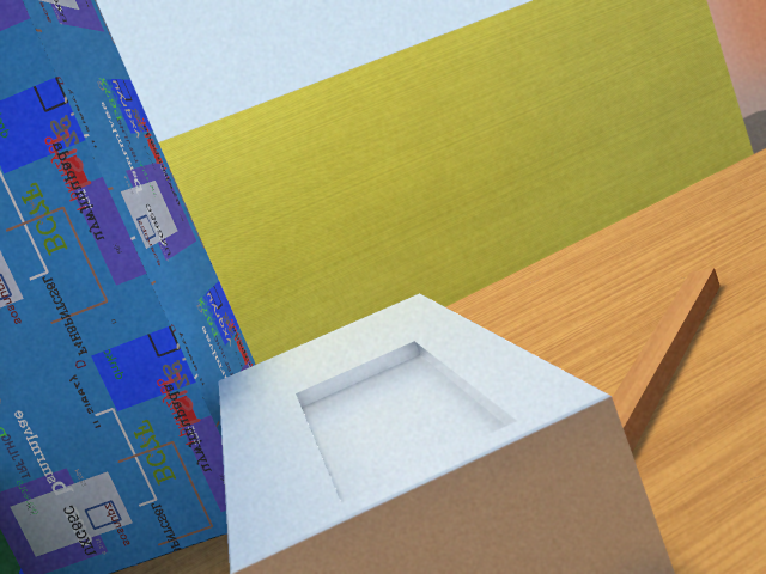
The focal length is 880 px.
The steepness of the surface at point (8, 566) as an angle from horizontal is 90°.
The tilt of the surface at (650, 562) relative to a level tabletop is 90°.
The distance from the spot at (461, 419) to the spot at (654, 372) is 4.5 in.
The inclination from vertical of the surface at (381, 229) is 0°.
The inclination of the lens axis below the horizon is 11°.
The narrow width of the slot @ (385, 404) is 1.6 in.
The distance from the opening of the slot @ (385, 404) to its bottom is 0.2 in.
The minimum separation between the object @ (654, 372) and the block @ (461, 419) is 0.6 in.
